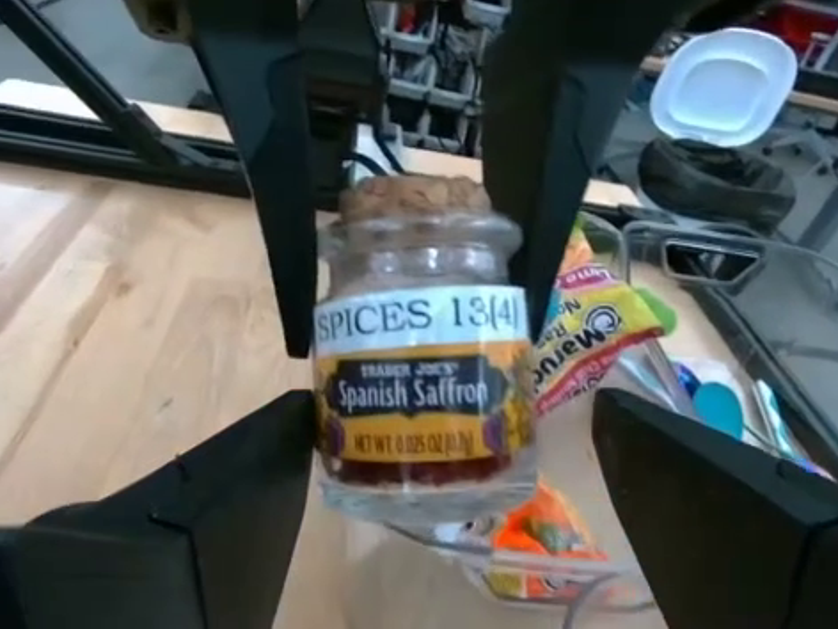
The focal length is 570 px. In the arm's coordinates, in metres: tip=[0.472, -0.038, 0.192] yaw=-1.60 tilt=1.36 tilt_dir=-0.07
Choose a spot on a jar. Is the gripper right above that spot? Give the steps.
Jar: at (421, 352)
Where the gripper would land: below the picture
Gap right in the picture ≈ -0.010 m
Gap up in the picture ≈ -0.007 m (as if seen from straight overhead; perspective puts the point's pixel above the landing spot)
Picture right, in the arm's axes = (cos(yaw), sin(yaw)) = (cos(-1.60), sin(-1.60)) = (-0.029, -1.000)
Picture up, in the arm's axes = (-sin(yaw), cos(yaw)) = (1.000, -0.029)
Move = gap right × picture right + gap up × picture up = -0.010 × (-0.029, -1.000) + (-0.007) × (1.000, -0.029) = (-0.007, 0.010) m
Goal = tip + move = (0.472, -0.038) + (-0.007, 0.010) = (0.465, -0.028) m
Length of the move = √((-0.007)² + 0.010²) = 0.012 m
Lined up (within 0.02 m)? 0.012 < 0.02, so yes
